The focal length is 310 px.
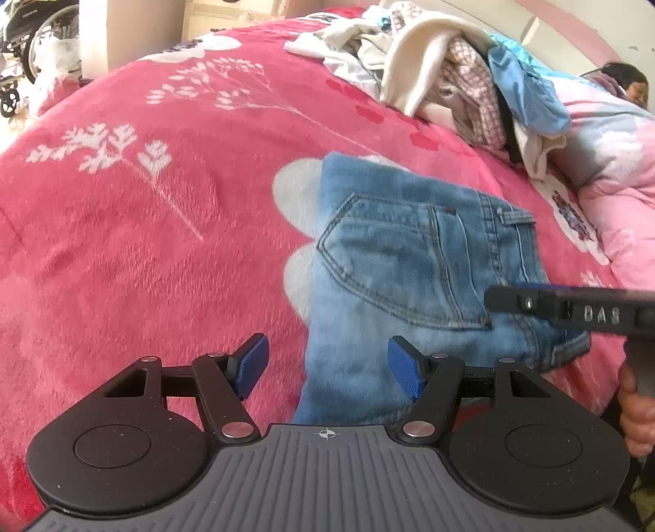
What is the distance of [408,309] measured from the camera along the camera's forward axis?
0.19m

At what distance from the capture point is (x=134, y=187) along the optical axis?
0.21 m

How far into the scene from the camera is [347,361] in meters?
0.17

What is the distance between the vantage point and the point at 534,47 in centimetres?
81.9

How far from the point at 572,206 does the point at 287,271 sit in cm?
61.6

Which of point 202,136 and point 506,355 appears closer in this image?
point 506,355

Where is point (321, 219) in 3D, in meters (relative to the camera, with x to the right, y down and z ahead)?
(-0.005, -0.037, 0.228)

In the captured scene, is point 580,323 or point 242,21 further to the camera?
point 242,21

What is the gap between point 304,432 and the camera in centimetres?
6.1

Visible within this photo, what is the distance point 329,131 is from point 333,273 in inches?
8.24

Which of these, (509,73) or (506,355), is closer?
(506,355)

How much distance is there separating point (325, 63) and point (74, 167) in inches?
16.23

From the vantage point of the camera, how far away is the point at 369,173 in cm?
25.1

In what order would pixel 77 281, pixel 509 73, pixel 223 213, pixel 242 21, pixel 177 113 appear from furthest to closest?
1. pixel 242 21
2. pixel 509 73
3. pixel 177 113
4. pixel 223 213
5. pixel 77 281

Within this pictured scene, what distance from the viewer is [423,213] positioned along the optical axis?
237 millimetres

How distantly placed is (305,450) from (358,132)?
14.18 inches

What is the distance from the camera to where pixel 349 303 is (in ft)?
0.61

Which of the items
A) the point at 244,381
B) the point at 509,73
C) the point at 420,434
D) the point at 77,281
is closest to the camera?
the point at 420,434

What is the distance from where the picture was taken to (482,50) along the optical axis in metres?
0.36

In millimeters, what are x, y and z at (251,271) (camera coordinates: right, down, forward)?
(-54, 2, 208)

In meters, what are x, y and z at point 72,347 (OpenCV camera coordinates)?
(-0.160, 0.049, 0.137)

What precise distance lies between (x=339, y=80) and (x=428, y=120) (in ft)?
0.52

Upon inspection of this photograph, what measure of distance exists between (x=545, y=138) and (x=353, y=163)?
43.0cm
